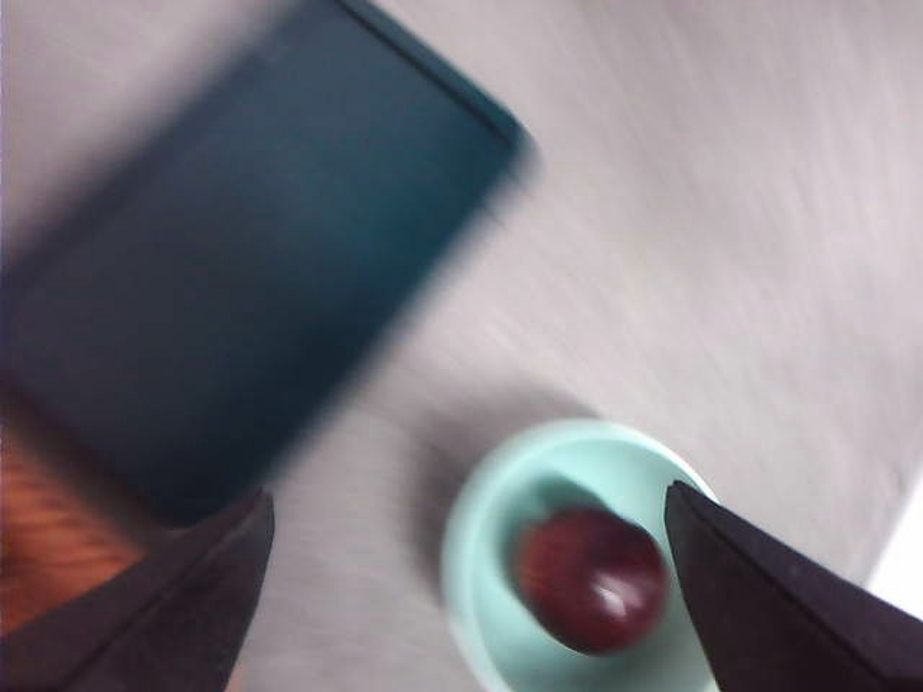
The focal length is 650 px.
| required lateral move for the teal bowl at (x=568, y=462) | right |
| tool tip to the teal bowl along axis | 17 cm |
